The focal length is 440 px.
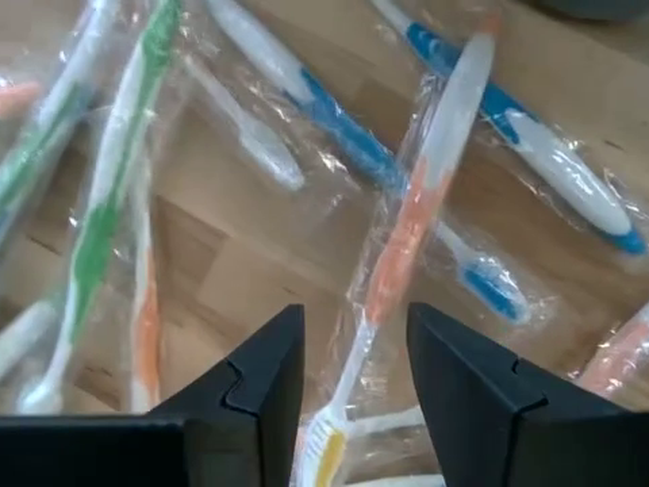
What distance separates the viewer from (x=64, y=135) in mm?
169

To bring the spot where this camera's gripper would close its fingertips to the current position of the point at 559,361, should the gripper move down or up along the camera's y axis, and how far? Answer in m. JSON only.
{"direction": "down", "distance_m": 0.025}

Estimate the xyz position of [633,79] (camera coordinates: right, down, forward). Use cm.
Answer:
(11.4, -6.1, 16.2)

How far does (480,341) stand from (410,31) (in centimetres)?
12.9

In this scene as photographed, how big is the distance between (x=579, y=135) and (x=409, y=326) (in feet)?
0.370

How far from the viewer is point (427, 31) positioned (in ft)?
0.541

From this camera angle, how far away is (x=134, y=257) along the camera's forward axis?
0.172m

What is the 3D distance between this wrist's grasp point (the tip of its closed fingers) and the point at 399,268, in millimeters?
51

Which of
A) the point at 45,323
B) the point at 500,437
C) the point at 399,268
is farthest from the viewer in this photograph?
the point at 45,323

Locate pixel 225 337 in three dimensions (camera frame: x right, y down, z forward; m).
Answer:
(-0.040, 0.037, 0.174)

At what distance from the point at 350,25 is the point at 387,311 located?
4.40 inches

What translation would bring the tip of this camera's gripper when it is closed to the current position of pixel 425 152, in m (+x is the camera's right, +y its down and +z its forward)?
(0.026, -0.051, 0.048)

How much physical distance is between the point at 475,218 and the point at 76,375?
173 millimetres

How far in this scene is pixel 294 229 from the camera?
17.2 cm

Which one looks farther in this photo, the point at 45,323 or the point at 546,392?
the point at 45,323

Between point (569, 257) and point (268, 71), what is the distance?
0.434 ft

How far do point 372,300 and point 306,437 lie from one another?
5.8 cm

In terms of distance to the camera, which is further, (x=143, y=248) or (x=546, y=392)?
(x=143, y=248)

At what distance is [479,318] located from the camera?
0.538 ft

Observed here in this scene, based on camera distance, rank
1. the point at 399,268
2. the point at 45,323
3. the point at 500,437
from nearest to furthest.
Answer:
the point at 500,437 < the point at 399,268 < the point at 45,323

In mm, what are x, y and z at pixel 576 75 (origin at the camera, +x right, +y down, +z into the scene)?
(94, -63, 164)

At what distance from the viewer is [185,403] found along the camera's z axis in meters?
0.060

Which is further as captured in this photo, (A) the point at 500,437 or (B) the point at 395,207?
(B) the point at 395,207

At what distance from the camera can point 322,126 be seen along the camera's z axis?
0.167 metres

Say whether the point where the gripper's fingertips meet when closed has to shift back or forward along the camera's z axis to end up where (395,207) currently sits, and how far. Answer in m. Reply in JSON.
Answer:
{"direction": "forward", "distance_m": 0.055}

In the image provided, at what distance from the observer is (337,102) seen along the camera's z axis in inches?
6.64

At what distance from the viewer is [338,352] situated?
0.170 m
